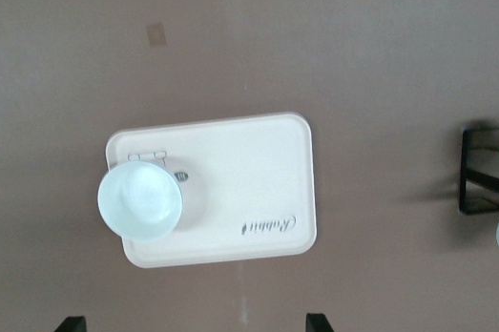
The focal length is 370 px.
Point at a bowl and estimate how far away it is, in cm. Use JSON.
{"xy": [139, 198], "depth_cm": 56.1}
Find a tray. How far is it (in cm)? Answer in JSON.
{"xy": [247, 187], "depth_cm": 56.9}
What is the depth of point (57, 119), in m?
0.552
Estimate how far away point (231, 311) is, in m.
0.623
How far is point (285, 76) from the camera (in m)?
0.529
